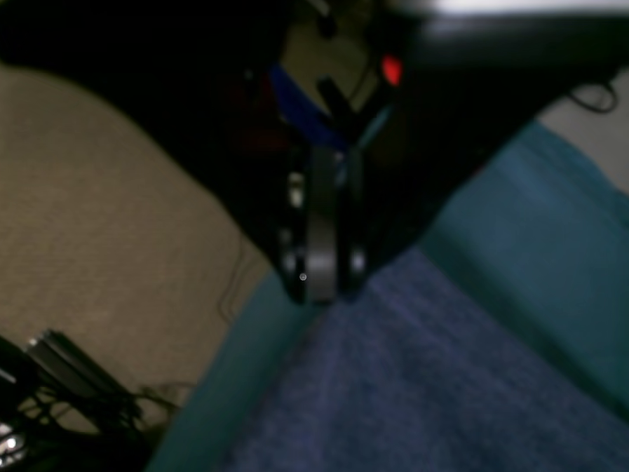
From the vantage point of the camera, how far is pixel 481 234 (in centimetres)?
20.4

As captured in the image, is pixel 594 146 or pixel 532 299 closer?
pixel 532 299

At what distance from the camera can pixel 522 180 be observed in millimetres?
232

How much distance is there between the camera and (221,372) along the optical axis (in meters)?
0.152

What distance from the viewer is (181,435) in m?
0.142

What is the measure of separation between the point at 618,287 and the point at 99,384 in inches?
33.09

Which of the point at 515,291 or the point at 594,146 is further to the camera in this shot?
the point at 594,146

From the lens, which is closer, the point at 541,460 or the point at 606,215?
the point at 541,460

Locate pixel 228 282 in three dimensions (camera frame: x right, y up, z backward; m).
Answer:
(-0.217, -0.117, -0.908)

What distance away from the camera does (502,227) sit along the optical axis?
211mm

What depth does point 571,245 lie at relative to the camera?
0.747 ft

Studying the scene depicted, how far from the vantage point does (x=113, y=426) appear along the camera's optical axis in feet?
2.423

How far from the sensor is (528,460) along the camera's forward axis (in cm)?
16.1

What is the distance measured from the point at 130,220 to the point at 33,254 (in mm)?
180

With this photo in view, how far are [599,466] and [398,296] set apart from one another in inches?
4.78

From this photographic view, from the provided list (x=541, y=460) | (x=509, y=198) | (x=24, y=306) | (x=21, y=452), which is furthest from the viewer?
(x=24, y=306)

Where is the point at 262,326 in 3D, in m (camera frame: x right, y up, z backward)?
(-0.023, -0.040, -0.158)

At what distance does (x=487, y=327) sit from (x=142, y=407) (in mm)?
781

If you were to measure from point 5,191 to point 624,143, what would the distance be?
40.66 inches

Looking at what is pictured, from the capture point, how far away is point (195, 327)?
85.0cm

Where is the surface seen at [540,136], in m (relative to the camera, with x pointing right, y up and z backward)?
(0.159, 0.070, -0.256)

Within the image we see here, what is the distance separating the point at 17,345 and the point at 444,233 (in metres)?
0.850

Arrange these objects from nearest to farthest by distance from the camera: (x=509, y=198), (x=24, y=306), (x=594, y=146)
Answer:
1. (x=509, y=198)
2. (x=594, y=146)
3. (x=24, y=306)
